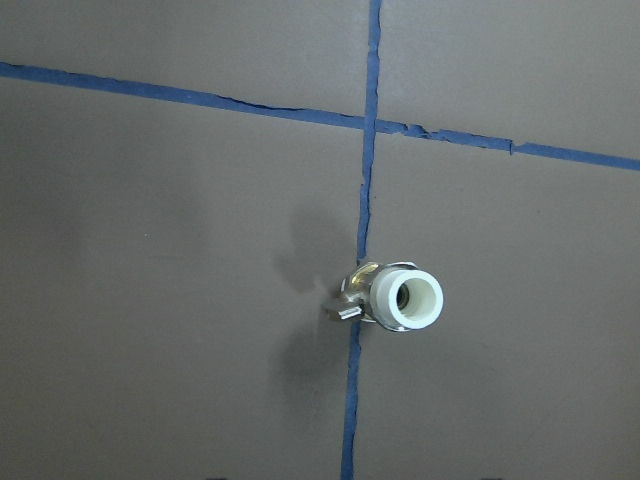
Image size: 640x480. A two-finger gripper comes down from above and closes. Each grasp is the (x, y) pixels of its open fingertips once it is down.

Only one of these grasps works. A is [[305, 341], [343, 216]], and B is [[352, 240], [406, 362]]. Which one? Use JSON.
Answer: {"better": "B", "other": "misses"}

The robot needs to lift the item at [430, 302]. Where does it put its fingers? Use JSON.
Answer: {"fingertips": [[360, 259], [395, 344]]}

